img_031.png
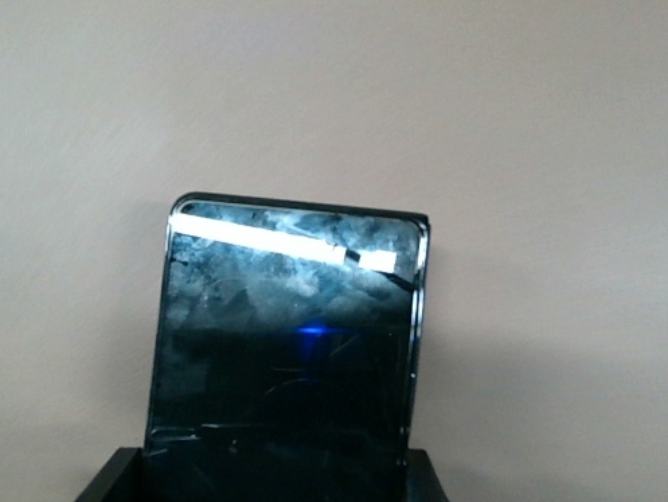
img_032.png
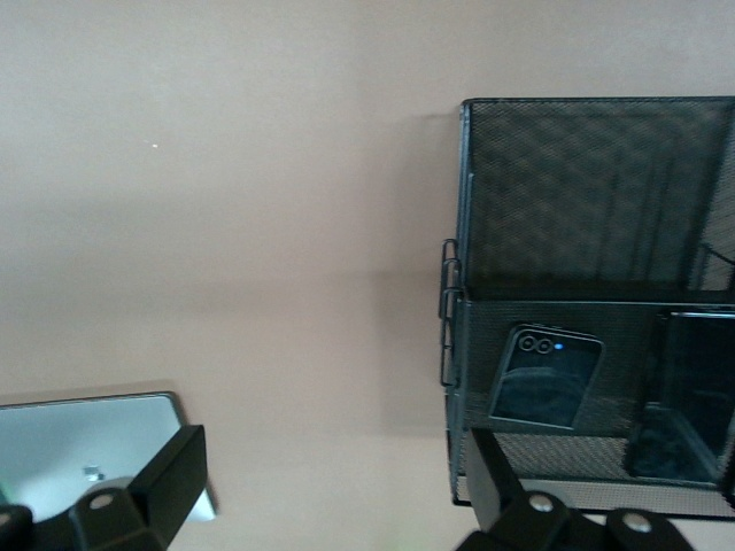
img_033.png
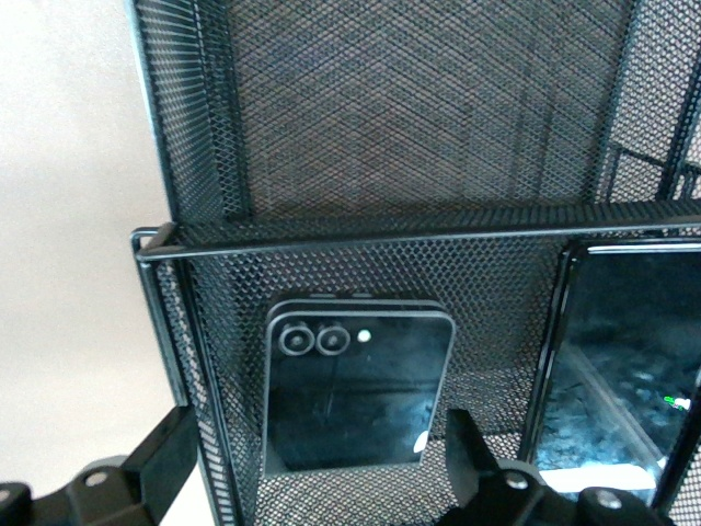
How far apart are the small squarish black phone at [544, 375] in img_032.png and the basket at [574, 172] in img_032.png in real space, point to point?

20.1 centimetres

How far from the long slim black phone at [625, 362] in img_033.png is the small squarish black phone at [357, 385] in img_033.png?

12.1 centimetres

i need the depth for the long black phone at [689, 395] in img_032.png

35.1 centimetres

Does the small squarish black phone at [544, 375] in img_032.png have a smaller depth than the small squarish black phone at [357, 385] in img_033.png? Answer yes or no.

No

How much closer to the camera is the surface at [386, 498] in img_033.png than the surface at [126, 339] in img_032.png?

28.8 centimetres

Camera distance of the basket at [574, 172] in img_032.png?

42.3 centimetres

